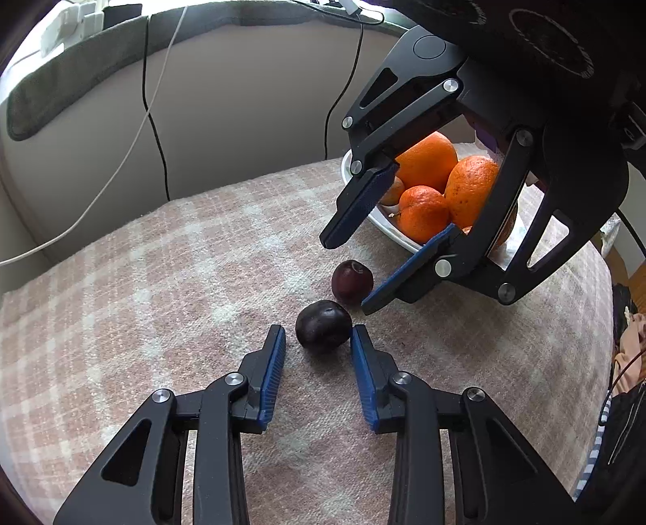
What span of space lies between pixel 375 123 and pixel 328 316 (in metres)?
0.097

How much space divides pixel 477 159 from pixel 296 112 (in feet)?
0.863

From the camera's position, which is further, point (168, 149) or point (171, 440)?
point (168, 149)

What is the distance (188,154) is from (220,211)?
0.152 m

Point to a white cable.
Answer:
[134,141]

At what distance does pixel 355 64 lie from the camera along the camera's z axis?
0.256 m

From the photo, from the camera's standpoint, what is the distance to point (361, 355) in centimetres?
9.4

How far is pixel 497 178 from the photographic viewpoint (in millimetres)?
66

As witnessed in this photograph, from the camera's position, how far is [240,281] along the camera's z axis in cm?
14.5

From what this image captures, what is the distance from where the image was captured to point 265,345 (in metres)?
0.100

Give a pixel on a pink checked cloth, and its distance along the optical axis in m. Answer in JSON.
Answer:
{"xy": [162, 283], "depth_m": 0.137}

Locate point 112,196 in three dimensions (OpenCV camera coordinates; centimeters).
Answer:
(-26.4, -9.4, 22.8)

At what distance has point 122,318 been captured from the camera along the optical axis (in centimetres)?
11.7

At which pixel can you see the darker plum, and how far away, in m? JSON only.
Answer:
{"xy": [323, 326], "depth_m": 0.112}

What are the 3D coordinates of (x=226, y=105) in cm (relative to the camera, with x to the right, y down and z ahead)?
(-11.3, -20.2, 24.3)

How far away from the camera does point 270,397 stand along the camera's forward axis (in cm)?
7.9

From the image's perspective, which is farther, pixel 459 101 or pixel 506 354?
pixel 506 354

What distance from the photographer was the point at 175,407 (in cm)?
6.3

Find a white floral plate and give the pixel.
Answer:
[388, 222]

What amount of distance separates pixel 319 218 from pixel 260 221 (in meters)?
0.044

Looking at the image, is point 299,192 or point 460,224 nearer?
point 460,224

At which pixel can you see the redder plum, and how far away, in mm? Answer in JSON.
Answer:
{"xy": [352, 281], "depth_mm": 134}
